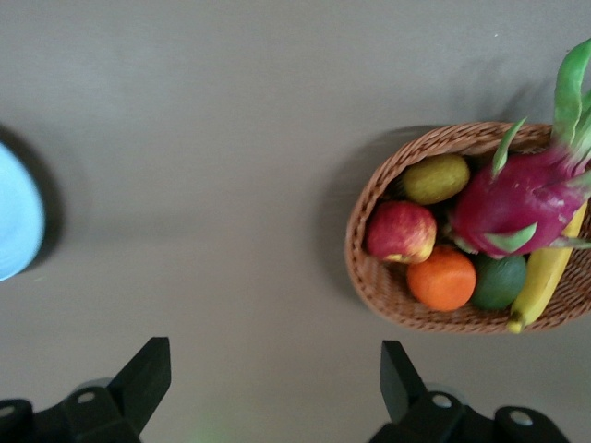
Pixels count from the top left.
Q1. To get to the blue plate near x=21, y=203 in this view, which way must the yellow-green fruit near x=438, y=177 slide, left or right?
A1. left

Q2. Comparing the red apple near x=401, y=231 with the orange fruit near x=441, y=281, which one lies closer to the fingertips of the gripper?
A2. the red apple

Q3. With respect to the image's vertical axis, is the yellow-green fruit near x=438, y=177 displaced down or up from the orange fruit near x=441, y=281?
A3. up

Q4. From the orange fruit near x=441, y=281, is the blue plate near x=21, y=203 down or up in the frame?
A4. up

